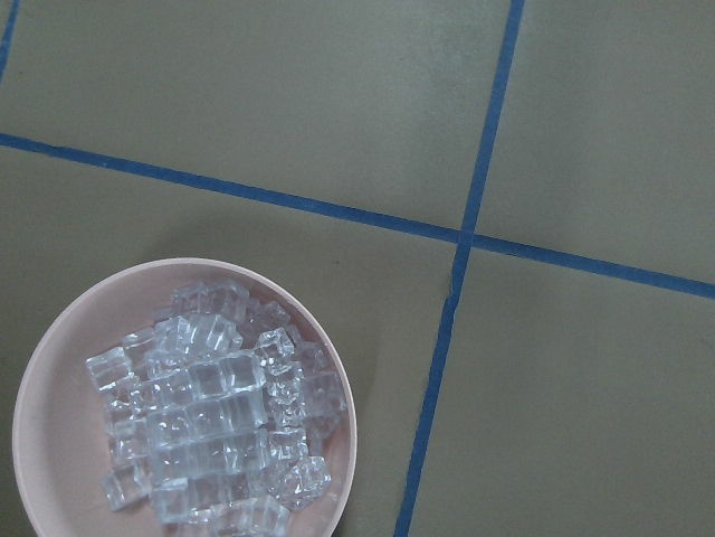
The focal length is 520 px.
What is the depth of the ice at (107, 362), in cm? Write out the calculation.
Physical size ≈ 2.2 cm
Edge pixels: (103, 352), (115, 382)
Apparent size = √((115 − 103)² + (382 − 352)²) = 32 px
Depth = focal length × physical size / apparent size = 520 × 2.2 / 32 = 35.8 cm
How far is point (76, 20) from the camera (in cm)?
42.6
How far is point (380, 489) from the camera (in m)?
0.37
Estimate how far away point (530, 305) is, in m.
0.38
